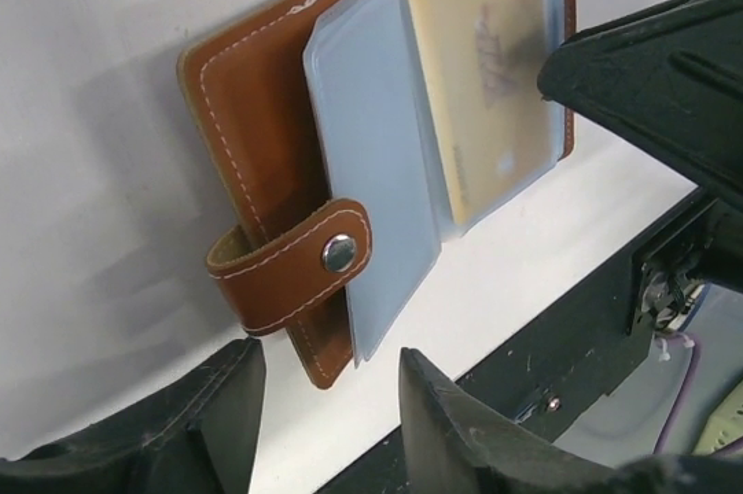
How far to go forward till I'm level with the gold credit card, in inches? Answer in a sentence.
It's 3.6 inches.
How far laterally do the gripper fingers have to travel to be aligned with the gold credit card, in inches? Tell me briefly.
For the gold credit card: 1.8 inches to the right.
